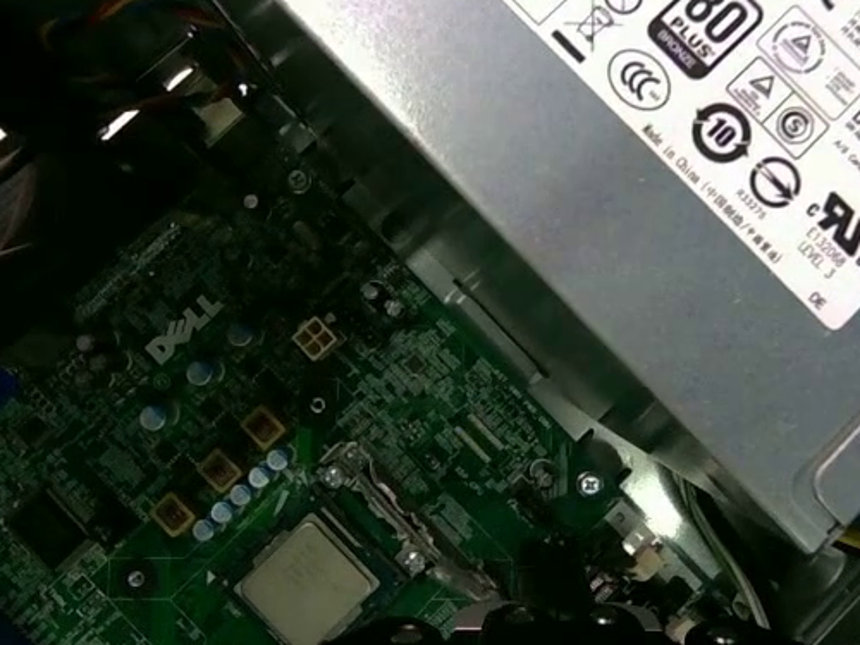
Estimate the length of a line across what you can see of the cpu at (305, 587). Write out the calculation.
True size ~ 3.3 cm
Opposite edges: (266, 623), (349, 548)
Size in the image = sqrt((349 - 266)**2 + (623 - 548)**2) = 112 px
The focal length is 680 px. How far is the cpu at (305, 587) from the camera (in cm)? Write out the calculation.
Distance = focal length * true size / size in the image = 680 * 3.3 / 112 = 20.0 cm
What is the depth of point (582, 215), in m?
0.076
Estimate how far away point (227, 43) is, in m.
0.170
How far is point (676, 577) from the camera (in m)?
0.211
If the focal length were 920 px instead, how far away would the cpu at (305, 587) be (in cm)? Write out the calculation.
Distance = focal length * true size / size in the image = 920 * 3.3 / 112 = 27.1 cm
